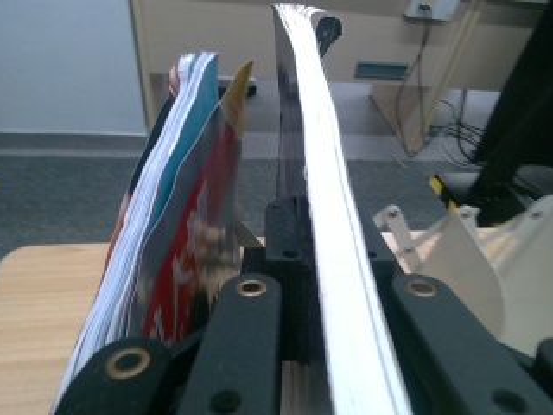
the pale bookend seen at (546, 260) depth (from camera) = 337 millimetres.
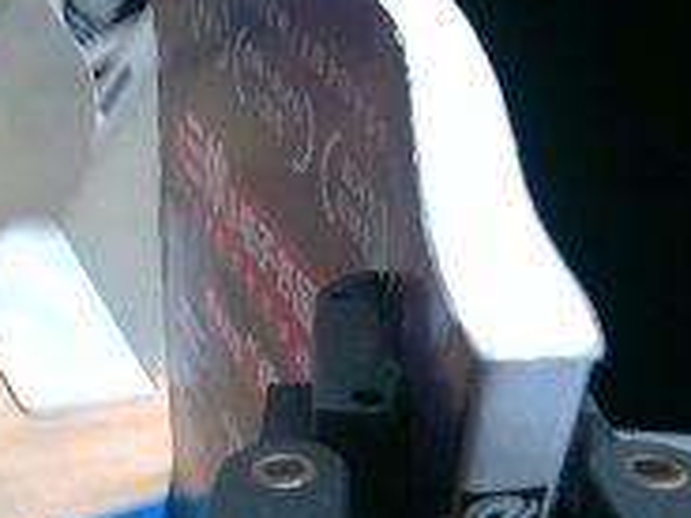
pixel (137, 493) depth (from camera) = 397 millimetres.
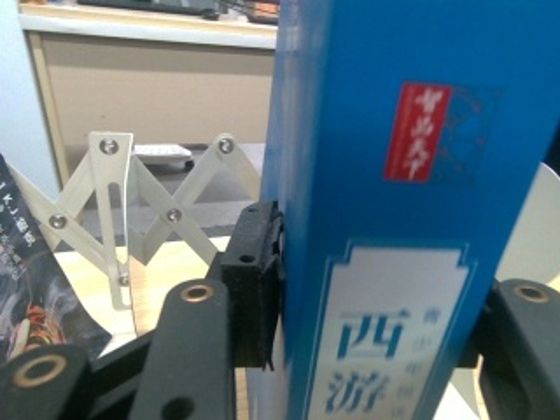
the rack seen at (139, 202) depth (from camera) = 252 millimetres.
